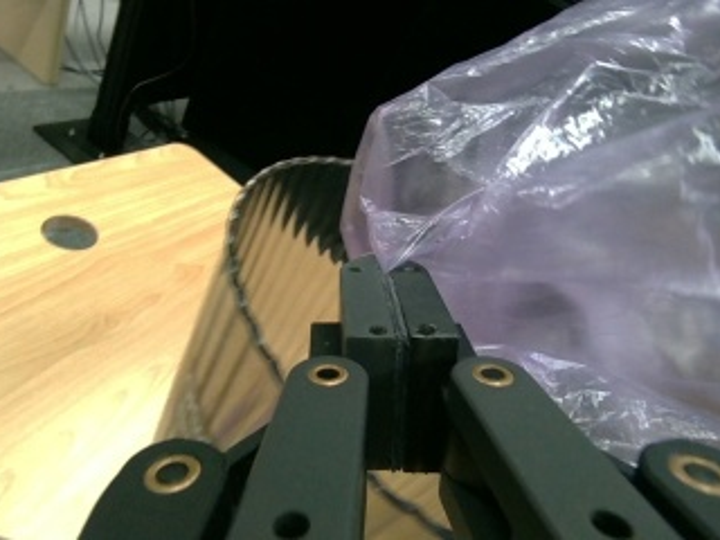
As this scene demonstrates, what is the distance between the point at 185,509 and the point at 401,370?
0.135 ft

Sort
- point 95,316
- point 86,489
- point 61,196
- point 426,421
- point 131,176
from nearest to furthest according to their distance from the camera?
point 426,421 < point 86,489 < point 95,316 < point 61,196 < point 131,176

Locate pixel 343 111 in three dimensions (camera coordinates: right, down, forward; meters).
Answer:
(-0.048, -0.435, 1.340)

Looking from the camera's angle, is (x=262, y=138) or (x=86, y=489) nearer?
(x=86, y=489)

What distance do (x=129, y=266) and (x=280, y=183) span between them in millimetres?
308

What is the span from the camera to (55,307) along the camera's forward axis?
0.392 metres

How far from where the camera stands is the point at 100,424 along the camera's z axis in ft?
1.129

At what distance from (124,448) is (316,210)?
0.766ft

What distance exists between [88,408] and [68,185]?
267 millimetres

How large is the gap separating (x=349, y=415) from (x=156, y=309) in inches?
16.77

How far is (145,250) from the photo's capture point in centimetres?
48.8

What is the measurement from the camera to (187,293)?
47.6 cm

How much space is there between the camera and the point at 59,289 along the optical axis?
405mm

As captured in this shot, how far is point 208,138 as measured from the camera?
1.577 m

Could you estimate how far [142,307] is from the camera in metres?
0.438

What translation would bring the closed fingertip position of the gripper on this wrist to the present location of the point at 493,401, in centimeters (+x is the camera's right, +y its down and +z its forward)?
(1.4, 1.0, -4.7)

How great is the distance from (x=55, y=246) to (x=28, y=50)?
1.789 m

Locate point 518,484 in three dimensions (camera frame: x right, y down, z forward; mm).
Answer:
(17, 23, 53)

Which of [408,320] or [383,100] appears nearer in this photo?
[408,320]

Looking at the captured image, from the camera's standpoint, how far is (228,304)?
0.147 meters

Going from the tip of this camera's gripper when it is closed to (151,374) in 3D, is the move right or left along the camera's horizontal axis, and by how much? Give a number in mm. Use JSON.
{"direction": "left", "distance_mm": 176}

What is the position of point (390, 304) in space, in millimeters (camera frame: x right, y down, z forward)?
(5, 6, 90)

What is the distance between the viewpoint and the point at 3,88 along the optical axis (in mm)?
1606

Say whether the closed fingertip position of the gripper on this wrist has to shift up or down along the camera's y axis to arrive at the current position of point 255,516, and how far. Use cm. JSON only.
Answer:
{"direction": "down", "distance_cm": 1.6}

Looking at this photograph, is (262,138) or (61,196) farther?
(262,138)

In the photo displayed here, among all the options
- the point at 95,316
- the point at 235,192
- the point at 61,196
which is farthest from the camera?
the point at 235,192

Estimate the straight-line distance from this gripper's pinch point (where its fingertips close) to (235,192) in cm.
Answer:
56.8
